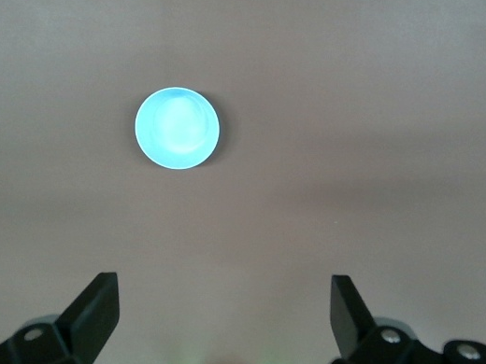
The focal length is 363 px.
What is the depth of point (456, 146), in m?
0.595
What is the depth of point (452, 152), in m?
0.596
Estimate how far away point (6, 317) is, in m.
0.619
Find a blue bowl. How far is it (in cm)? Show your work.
Pixel: (177, 127)
Opposite edges: (134, 128), (219, 128)
Apparent size = 219 − 134 = 85 px
Real size ≈ 12.4 cm
Depth = focal length × real size / apparent size = 363 × 12.4 / 85 = 53.0 cm
